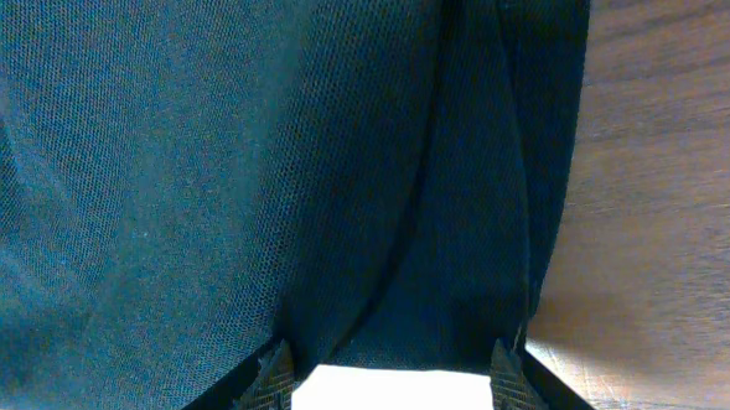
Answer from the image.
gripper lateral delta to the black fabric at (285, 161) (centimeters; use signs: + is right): -2.4
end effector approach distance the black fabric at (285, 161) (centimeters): 1.6
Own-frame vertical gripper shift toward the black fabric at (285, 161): up
